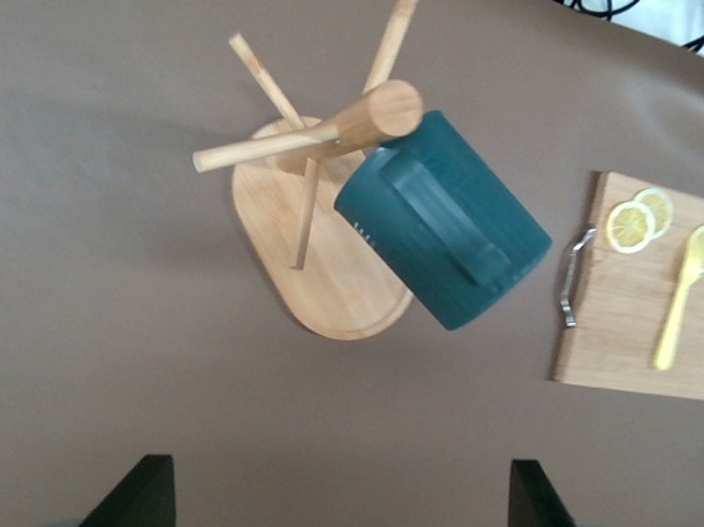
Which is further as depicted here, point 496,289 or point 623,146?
point 623,146

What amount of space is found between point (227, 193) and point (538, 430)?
1.397ft

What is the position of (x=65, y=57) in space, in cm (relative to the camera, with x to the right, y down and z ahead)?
(-22.9, -16.4, 46.8)

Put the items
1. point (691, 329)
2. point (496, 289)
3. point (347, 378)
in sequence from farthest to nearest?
point (691, 329) > point (347, 378) > point (496, 289)

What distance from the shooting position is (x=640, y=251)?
0.63 metres

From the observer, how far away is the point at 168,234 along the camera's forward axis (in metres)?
0.50

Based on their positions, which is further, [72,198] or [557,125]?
[557,125]

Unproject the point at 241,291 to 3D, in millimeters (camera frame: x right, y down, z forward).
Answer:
(-100, 26, 524)

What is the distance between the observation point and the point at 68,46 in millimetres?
468

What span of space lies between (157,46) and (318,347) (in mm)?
299

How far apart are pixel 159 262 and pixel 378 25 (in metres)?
0.29

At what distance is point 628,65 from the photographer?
0.61 m

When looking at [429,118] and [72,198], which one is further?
[72,198]

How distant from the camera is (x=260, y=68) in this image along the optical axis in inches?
15.03

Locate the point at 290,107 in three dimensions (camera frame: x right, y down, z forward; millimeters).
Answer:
(-42, -107, 398)

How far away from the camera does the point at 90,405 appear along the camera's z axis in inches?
19.54

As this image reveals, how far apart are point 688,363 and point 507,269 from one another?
528 millimetres

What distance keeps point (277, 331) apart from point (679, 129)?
50.3 cm

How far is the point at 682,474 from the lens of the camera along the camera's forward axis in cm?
70.1

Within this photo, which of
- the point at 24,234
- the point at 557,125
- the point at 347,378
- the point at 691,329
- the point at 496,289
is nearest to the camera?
the point at 496,289

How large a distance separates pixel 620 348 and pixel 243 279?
42.8 centimetres

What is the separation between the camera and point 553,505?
122mm

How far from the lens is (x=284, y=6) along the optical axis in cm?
51.1
